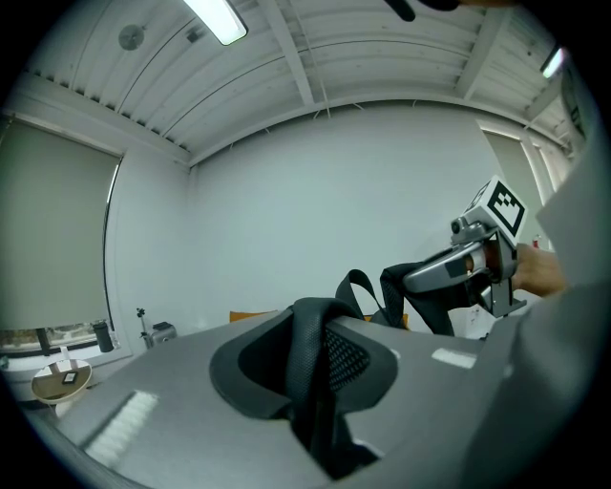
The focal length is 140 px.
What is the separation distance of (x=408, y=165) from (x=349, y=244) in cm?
95.0

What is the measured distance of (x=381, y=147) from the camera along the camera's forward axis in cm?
115.6

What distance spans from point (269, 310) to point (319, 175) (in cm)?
142.7

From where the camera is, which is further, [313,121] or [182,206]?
[182,206]

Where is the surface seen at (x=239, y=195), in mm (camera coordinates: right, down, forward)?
(-759, -560, 1558)

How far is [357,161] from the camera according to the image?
121.4cm

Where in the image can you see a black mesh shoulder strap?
[310,368]

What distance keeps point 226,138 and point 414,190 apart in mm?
2194

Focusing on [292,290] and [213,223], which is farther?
[213,223]

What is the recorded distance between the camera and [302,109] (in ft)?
3.986

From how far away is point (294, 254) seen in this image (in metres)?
1.320

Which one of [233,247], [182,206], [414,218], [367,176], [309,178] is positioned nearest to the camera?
[414,218]

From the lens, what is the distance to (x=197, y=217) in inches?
68.60

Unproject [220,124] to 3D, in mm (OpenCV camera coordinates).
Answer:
(-1072, -1517, 1373)

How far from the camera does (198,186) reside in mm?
1804

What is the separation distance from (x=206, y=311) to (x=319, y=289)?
5.091 ft

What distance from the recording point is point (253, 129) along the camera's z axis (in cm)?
140.3

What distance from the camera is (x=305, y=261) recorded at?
1289 millimetres
